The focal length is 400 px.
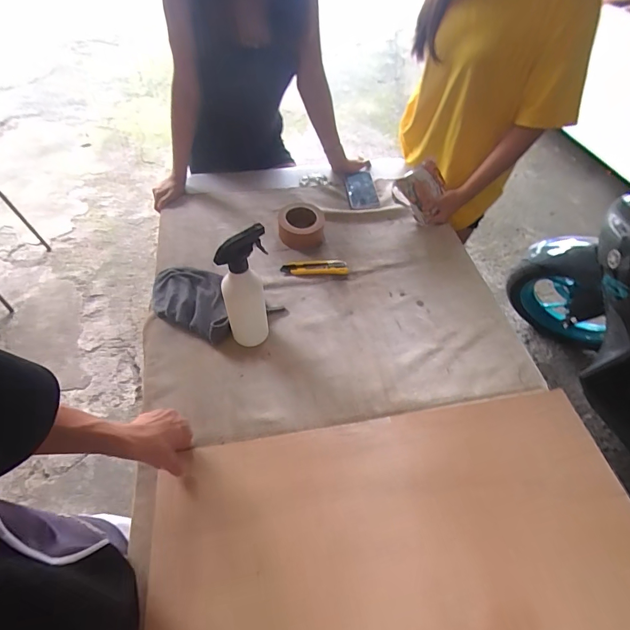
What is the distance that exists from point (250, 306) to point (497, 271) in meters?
1.669

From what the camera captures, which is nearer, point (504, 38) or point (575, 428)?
point (575, 428)

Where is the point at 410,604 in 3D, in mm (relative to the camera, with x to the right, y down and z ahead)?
(119, 361, 495)

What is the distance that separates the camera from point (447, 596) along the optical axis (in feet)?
1.646

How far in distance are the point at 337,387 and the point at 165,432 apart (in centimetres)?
29.5

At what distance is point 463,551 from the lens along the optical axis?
20.91 inches

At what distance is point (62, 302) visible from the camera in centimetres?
181.5

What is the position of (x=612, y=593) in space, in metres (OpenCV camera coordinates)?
(0.372, 0.349, 0.496)

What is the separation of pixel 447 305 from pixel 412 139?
52.1 centimetres

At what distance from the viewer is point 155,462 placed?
1.732 ft

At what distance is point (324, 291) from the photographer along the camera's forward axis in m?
0.845

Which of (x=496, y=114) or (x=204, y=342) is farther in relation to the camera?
(x=496, y=114)

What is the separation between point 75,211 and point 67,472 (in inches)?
60.78

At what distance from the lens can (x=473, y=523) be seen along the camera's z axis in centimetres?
54.9

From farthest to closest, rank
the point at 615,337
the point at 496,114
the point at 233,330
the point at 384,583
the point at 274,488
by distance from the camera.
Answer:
the point at 615,337 → the point at 496,114 → the point at 233,330 → the point at 274,488 → the point at 384,583

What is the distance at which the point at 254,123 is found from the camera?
111.7 cm

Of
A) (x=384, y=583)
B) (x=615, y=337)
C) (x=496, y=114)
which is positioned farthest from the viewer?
(x=615, y=337)

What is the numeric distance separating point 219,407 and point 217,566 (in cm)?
23.1

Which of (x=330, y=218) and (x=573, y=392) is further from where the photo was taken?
(x=573, y=392)

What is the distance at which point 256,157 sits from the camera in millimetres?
1305

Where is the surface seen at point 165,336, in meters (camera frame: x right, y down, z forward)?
(-0.285, 0.041, 0.758)

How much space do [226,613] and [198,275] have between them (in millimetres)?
598

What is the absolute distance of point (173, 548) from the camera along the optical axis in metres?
0.550
